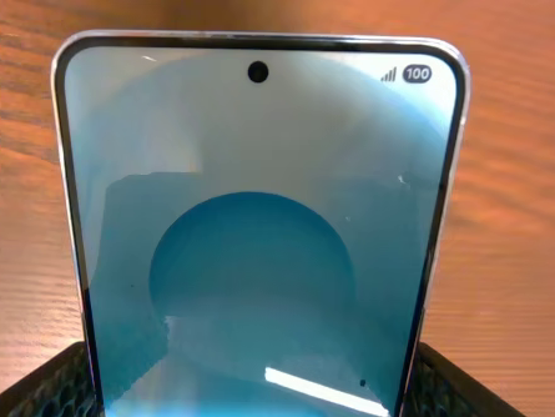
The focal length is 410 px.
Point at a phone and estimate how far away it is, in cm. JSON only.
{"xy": [258, 145], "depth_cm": 7.1}
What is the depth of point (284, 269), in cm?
8.0
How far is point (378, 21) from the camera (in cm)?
22.1
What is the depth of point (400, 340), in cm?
8.5
